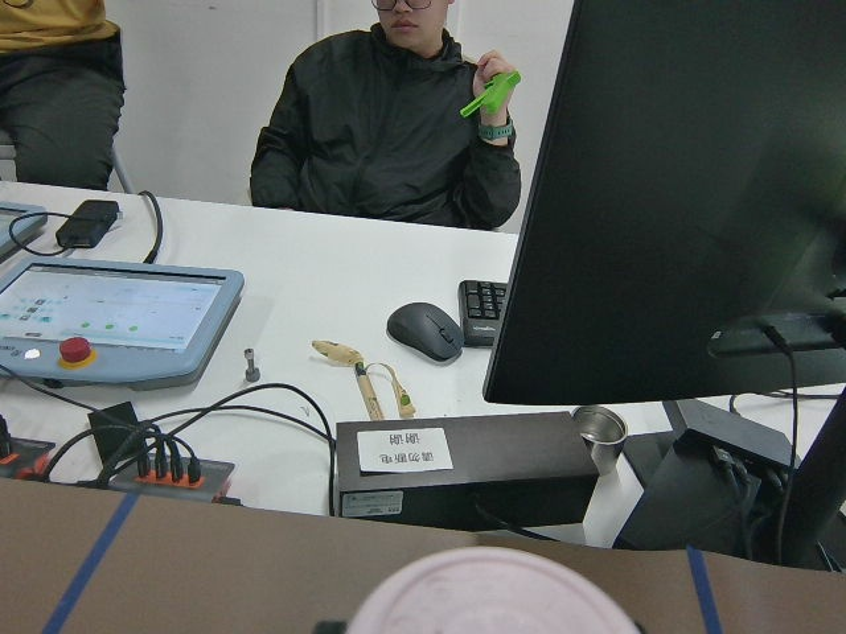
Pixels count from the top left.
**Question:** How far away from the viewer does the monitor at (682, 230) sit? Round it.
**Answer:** 41 cm

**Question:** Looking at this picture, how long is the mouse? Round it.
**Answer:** 10 cm

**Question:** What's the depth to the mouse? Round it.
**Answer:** 76 cm

